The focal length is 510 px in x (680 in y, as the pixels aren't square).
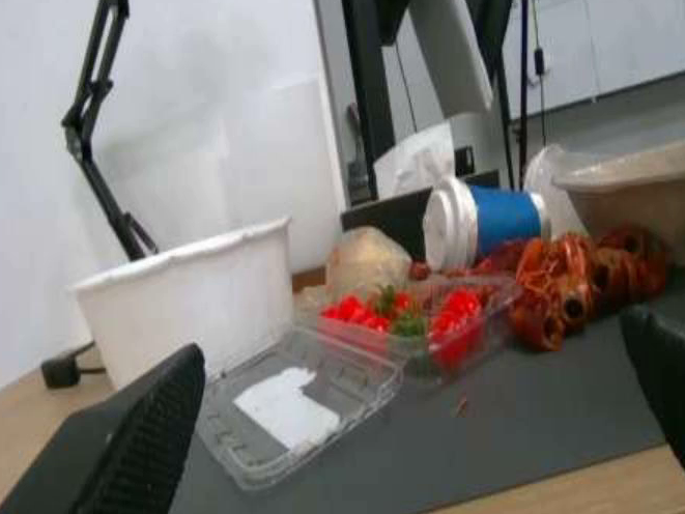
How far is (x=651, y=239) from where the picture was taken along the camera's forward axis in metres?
0.376

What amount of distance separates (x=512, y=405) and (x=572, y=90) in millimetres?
2560

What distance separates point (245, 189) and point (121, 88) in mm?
222

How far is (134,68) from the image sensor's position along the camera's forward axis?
2.587 feet

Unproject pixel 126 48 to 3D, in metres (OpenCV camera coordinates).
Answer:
(-0.320, -0.233, 0.788)

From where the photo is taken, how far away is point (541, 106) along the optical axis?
2.491 metres

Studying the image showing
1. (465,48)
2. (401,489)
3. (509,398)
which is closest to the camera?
(401,489)

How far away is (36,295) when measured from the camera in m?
0.819

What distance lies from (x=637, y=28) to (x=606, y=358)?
8.798ft

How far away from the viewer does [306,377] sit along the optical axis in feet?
1.200

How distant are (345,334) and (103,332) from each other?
0.234 meters

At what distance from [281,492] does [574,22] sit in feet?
8.780

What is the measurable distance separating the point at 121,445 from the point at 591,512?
0.540 ft

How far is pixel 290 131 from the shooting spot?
746 mm

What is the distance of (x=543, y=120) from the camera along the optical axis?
9.146 ft

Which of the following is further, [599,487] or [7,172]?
[7,172]

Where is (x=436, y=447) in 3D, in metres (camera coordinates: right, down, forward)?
(0.048, 0.072, 0.247)

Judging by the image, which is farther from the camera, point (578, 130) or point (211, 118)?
point (578, 130)

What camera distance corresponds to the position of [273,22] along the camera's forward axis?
0.780 metres

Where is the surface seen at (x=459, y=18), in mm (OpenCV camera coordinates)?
(290, -434, 1249)

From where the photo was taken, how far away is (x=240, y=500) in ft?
0.837

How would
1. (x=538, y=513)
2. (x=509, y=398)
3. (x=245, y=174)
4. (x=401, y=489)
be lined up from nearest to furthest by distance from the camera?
(x=538, y=513) < (x=401, y=489) < (x=509, y=398) < (x=245, y=174)
